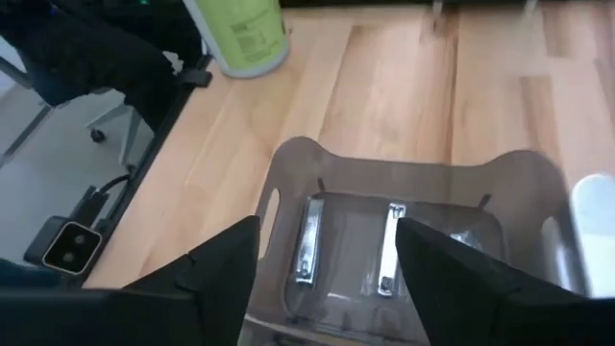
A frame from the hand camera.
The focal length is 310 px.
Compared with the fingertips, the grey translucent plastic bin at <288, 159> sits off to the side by one inch to the left.
